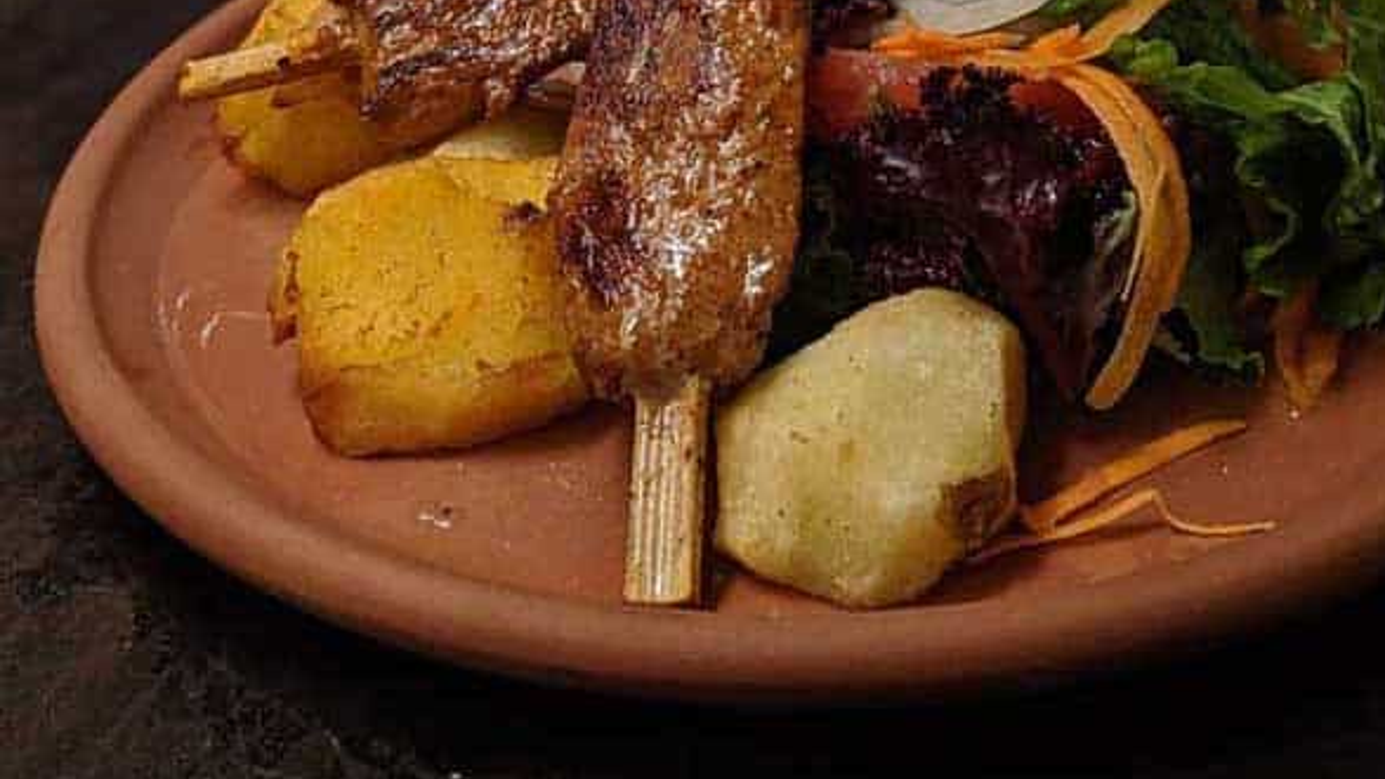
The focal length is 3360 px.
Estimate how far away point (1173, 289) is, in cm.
50.3
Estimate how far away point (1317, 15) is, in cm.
53.5
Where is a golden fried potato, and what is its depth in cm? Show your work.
Pixel: (428, 305)
Edges: (381, 452), (496, 142)
Size in pixels = √((496 − 381)² + (452 − 142)²) = 331 px
True size ≈ 5.0 cm
Distance = focal length × true size / size in pixels = 3360 × 5.0 / 331 = 50.8 cm
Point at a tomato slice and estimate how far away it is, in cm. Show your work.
Pixel: (904, 88)
Edges: (810, 86), (1093, 114)
Size in pixels = √((1093 − 810)² + (114 − 86)²) = 284 px
True size ≈ 4.4 cm
Distance = focal length × true size / size in pixels = 3360 × 4.4 / 284 = 52.1 cm
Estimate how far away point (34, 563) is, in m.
0.506
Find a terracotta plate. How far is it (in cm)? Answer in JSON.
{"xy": [558, 487], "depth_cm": 50.0}
